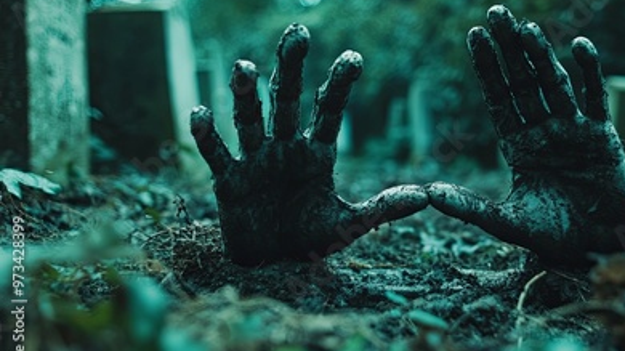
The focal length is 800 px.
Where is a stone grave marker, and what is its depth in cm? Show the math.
Position in the image: (145, 85)
Endpoints: (129, 5), (161, 169)
Apparent size = √((161 − 129)² + (169 − 5)²) = 167 px
Physical size ≈ 65.0 cm
Distance = focal length × physical size ÷ apparent size = 800 × 65.0 ÷ 167 = 311.4 cm
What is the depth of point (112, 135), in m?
3.08
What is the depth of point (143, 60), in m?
3.12
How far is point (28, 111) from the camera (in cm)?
197.9
